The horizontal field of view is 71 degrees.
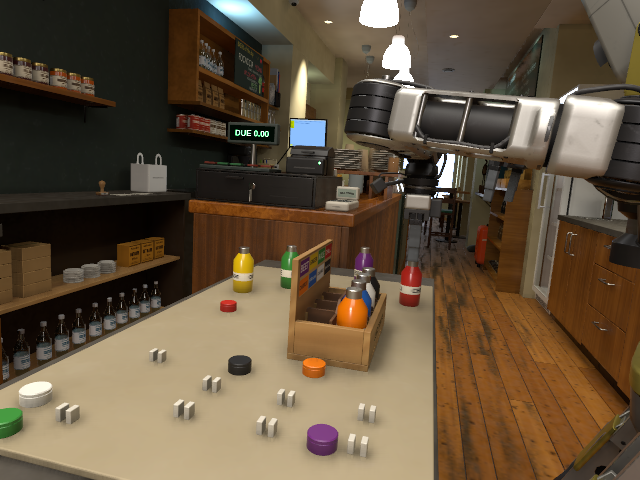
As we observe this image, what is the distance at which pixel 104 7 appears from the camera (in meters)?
2.539

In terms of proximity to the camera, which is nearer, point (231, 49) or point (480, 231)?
point (231, 49)

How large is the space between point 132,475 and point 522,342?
3.329 meters

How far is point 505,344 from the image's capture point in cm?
316.5

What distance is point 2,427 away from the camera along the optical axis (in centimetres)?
40.2

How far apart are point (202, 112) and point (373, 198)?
1.989m

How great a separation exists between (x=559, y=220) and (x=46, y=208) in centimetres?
366.0

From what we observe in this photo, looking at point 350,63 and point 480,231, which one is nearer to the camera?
point 480,231

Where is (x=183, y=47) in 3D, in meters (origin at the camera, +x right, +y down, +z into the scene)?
(-0.954, -1.346, 3.132)

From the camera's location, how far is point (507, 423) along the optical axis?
2.115 meters

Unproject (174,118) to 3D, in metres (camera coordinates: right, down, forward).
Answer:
(-1.078, -0.901, 3.321)

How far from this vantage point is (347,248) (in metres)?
1.288

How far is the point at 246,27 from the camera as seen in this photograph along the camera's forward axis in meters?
4.223

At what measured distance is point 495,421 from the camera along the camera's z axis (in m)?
2.126

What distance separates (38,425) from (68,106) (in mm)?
2374

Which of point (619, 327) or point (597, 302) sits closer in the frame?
point (619, 327)

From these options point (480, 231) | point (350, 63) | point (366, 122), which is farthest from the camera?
point (350, 63)

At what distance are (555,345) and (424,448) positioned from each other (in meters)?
3.250

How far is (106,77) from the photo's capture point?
2608mm

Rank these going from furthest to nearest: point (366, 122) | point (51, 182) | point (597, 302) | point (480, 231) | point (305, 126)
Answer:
point (480, 231), point (305, 126), point (597, 302), point (51, 182), point (366, 122)

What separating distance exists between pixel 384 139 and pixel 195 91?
113.86 inches

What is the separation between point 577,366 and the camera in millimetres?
2859

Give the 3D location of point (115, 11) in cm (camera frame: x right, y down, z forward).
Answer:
(-119.9, -133.9, 262.6)
